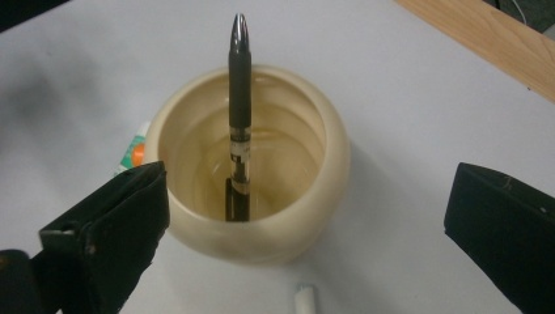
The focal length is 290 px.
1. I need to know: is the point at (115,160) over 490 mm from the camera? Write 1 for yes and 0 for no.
0
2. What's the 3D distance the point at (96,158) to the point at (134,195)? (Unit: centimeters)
about 21 cm
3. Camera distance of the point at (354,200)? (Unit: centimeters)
about 22 cm
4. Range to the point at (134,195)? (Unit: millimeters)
about 68 mm
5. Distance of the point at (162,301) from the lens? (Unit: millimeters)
about 193 mm
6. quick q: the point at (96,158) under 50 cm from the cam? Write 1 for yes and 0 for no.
1
